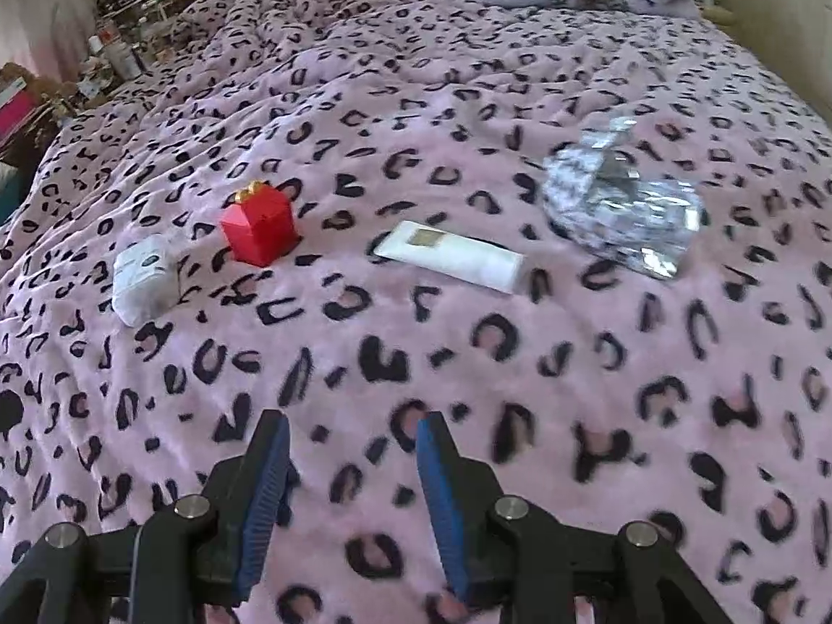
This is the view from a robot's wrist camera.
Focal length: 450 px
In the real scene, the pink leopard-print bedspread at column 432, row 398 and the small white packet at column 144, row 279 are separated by 269 millimeters, point to point.
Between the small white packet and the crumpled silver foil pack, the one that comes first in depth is the crumpled silver foil pack.
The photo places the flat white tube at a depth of 302 millimeters.
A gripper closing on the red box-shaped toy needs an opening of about 64 millimeters.
